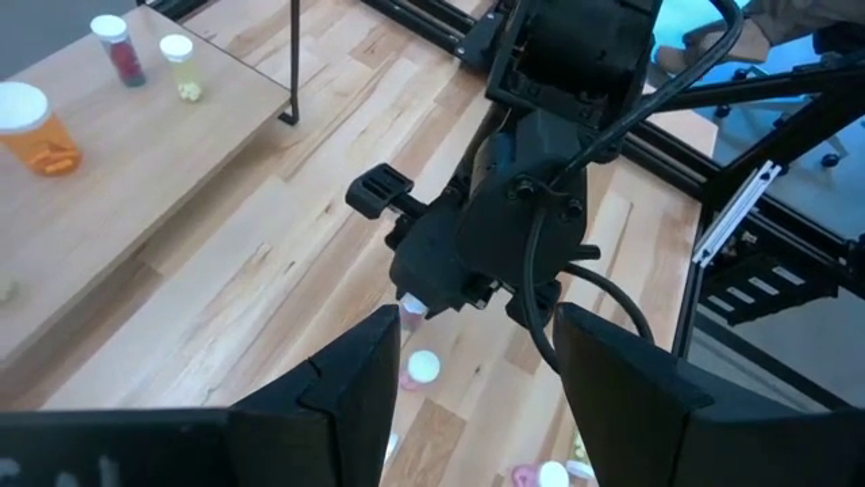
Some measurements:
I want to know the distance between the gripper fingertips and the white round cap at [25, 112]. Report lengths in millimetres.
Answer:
Approx. 400 millimetres
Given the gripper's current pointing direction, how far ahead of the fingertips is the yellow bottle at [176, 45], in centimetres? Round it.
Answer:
Approx. 33 centimetres
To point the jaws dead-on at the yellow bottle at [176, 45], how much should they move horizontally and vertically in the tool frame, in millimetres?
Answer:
248 millimetres left, then 94 millimetres up
